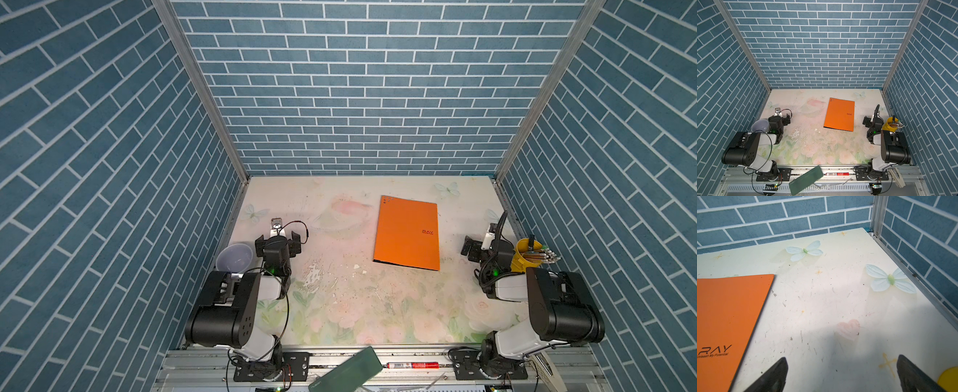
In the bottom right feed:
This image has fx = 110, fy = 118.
Relative to my fingertips, how far to the side is the folder at <715, 323>?
A: 213 mm right B: 213 mm left
B
Question for the scene: gripper goes 200 mm ahead in its facing direction — is the folder at <715, 323> still beyond it?
A: No B: Yes
A
